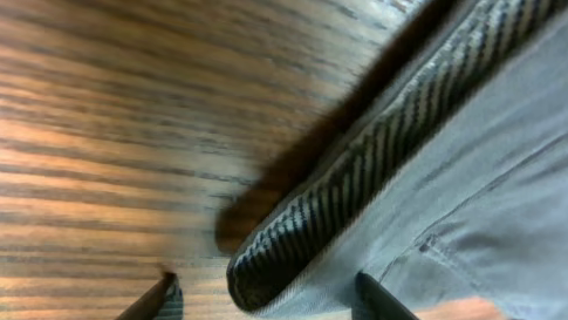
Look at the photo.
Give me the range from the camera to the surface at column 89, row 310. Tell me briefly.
94 millimeters.
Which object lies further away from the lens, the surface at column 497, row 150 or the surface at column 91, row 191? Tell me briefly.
The surface at column 497, row 150 is the farther one.
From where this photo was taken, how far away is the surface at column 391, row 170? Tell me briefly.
It's 77 millimeters away.
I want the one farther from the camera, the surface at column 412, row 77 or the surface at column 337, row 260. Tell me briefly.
It would be the surface at column 337, row 260.
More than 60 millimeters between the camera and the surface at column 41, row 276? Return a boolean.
true
